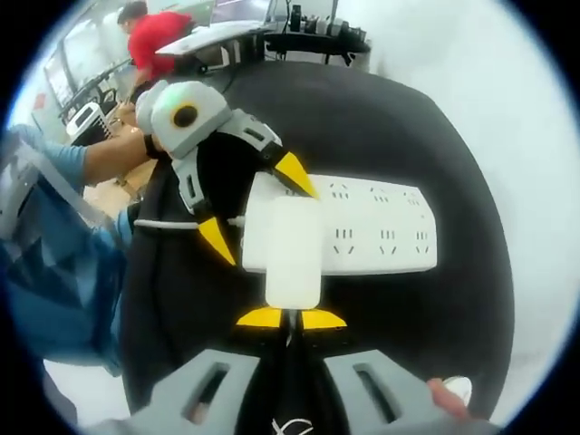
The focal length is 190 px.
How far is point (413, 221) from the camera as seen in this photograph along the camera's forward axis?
170 mm

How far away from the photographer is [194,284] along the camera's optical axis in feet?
0.540

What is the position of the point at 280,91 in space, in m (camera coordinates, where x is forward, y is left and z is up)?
(0.316, 0.022, 0.249)

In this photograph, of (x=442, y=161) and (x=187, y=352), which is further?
(x=442, y=161)

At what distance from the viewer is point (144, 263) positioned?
0.166 m

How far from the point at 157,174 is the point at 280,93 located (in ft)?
0.860

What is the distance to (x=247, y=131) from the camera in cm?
17.3

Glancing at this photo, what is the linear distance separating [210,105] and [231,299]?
0.179 metres

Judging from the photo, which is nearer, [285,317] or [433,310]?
[285,317]

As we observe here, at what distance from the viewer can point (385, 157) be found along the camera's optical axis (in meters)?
0.253

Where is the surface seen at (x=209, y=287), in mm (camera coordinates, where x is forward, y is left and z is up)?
(165, 79, -66)

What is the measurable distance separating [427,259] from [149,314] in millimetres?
297

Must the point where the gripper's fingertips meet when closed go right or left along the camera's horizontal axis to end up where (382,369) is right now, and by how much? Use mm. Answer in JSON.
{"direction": "right", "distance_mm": 19}

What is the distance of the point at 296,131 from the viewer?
10.26 inches

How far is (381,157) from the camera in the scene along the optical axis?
0.251 metres

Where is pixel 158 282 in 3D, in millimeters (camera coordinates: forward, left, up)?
(160, 142, -67)

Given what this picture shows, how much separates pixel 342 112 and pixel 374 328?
0.328m

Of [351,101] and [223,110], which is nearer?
[223,110]

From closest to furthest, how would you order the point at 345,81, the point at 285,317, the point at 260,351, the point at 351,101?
the point at 260,351
the point at 285,317
the point at 351,101
the point at 345,81

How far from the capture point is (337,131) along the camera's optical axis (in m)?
0.267

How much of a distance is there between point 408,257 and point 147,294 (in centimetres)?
27.2

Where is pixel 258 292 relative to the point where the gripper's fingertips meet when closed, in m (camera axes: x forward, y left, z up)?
(0.039, 0.042, -0.012)

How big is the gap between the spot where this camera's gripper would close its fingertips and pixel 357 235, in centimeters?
7.2

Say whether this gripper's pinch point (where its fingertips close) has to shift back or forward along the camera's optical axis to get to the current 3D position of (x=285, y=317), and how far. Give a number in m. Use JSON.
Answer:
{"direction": "back", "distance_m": 0.031}

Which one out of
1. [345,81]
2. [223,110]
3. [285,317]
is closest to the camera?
[285,317]

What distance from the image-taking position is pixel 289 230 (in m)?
0.108

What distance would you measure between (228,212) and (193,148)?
7.9 centimetres
